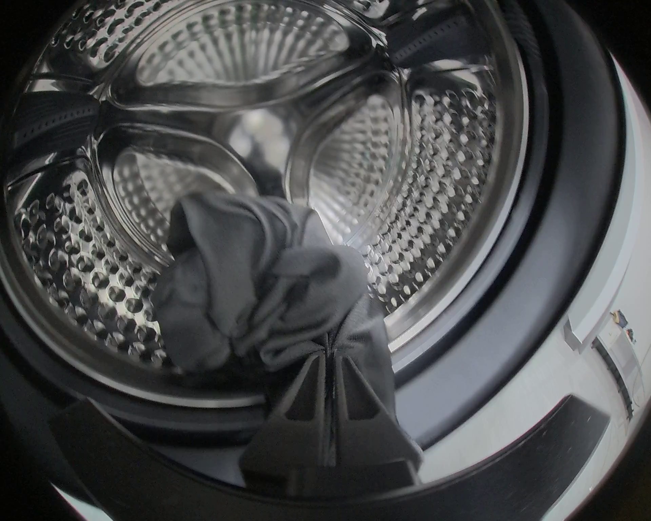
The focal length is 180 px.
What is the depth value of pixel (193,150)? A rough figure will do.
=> Close to 15cm.
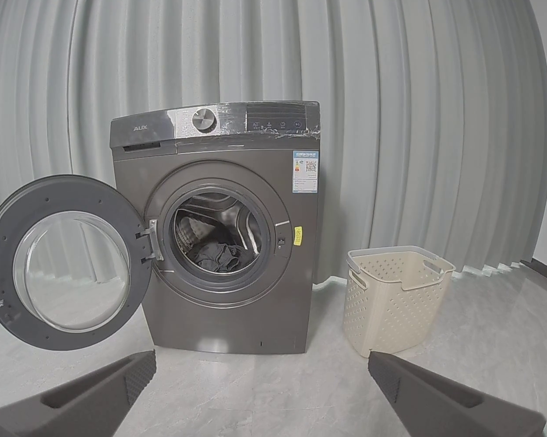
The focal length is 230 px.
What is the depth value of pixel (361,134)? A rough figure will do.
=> Close to 110cm.
